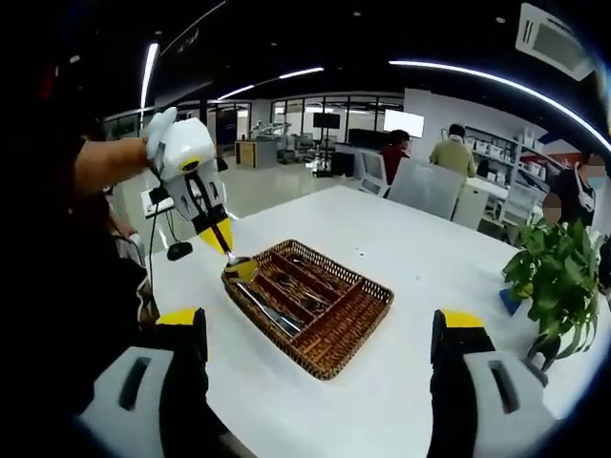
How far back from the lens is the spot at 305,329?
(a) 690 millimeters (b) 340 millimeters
b
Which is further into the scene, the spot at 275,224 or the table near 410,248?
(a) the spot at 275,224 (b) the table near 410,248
a
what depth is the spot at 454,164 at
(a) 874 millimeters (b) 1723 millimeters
b
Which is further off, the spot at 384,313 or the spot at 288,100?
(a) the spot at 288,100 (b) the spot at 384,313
a
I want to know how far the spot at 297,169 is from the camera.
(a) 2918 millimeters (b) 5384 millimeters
b
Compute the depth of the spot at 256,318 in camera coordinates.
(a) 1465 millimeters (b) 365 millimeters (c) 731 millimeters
b
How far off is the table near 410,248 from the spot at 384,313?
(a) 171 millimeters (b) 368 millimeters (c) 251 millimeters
b
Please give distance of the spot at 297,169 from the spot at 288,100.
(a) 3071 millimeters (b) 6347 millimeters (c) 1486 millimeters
a
